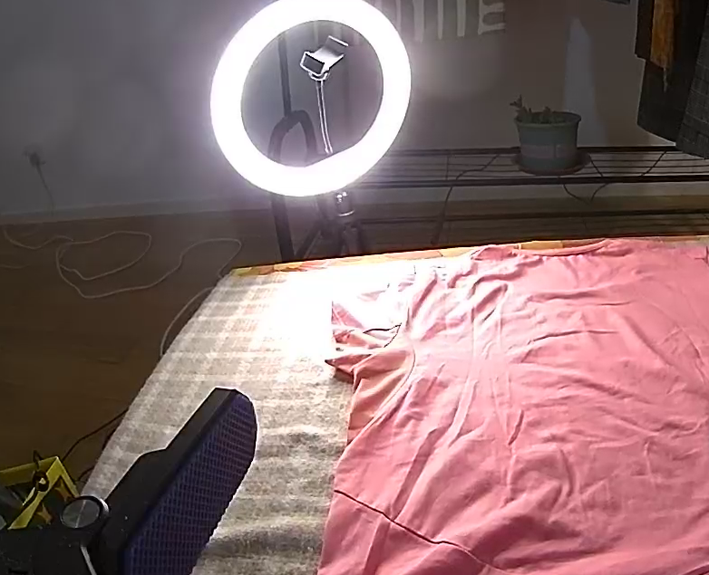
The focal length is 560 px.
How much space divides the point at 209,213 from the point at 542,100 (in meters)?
1.105

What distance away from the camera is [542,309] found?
0.568m

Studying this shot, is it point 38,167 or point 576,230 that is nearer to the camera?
point 576,230

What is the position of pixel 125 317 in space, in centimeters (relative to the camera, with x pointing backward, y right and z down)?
(-130.4, -57.3, 8.1)

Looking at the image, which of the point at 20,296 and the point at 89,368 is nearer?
the point at 89,368

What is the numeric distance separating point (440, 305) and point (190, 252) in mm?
1120

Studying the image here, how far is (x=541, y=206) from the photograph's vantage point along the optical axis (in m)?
1.506

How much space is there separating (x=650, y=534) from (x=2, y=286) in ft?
6.002

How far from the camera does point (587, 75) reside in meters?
1.421

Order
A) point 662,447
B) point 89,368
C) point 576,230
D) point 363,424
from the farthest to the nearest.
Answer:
point 576,230, point 89,368, point 363,424, point 662,447

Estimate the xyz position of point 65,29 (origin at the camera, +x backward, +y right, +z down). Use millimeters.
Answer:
(-1588, -1045, -830)

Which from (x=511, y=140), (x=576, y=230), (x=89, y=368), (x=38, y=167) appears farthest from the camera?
(x=38, y=167)

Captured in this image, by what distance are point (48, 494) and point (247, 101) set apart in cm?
48.1

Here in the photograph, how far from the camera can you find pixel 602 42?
1.362 m

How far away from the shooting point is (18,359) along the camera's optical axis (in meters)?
1.192

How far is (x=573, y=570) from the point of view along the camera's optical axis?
30.0cm

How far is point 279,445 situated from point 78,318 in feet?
3.532

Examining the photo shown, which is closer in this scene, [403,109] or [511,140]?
[403,109]

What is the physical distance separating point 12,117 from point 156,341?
130.2 centimetres

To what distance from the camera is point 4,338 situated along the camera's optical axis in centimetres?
128.6

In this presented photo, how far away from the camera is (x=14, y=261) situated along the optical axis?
1.695 m

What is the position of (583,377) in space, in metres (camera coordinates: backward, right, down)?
(-0.458, 0.198, 0.082)

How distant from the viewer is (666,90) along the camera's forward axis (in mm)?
1006
